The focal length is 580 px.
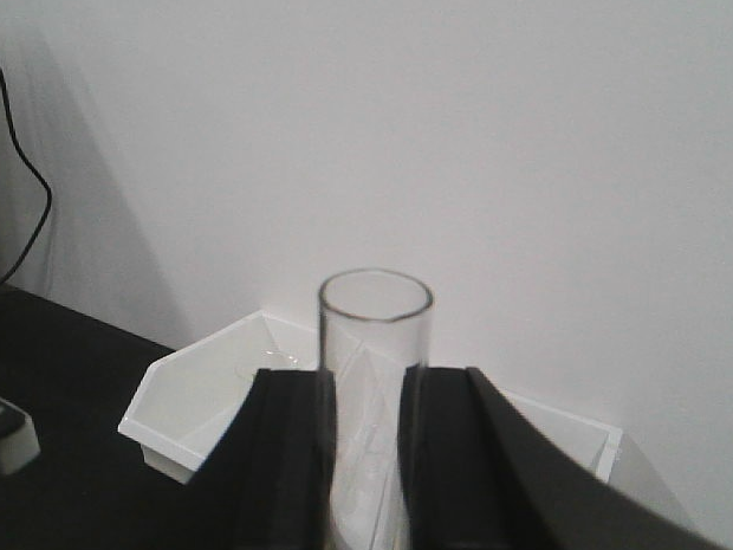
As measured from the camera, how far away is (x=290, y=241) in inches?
29.81

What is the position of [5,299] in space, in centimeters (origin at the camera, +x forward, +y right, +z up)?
(108.0, -66.2, -4.5)

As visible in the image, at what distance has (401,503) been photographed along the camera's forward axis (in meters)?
0.096

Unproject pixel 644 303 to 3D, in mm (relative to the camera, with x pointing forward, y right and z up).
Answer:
(560, 264, -27)

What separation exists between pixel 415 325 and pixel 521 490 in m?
0.034

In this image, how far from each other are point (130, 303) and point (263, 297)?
0.288m

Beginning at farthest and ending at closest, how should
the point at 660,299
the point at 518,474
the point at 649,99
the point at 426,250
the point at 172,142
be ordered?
the point at 172,142 > the point at 426,250 > the point at 660,299 > the point at 649,99 > the point at 518,474

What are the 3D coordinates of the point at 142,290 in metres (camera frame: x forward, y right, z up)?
(0.939, -0.358, -0.024)

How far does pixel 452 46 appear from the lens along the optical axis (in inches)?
23.01

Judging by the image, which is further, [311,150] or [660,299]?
[311,150]

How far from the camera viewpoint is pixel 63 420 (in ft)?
2.449

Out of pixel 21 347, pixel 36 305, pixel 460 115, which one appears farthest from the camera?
pixel 36 305

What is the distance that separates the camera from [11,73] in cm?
95.8

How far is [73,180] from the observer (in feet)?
3.117

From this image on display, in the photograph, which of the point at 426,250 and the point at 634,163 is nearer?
the point at 634,163

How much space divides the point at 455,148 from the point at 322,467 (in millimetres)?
552

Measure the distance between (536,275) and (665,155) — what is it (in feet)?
0.536

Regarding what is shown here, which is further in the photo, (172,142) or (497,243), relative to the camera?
(172,142)

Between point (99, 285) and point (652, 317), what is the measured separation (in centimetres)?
83.9

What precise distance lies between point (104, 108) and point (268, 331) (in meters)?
0.422

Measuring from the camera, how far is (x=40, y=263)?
1063 mm

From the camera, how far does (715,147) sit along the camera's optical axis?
0.497m

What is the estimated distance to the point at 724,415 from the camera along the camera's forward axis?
1.808 ft
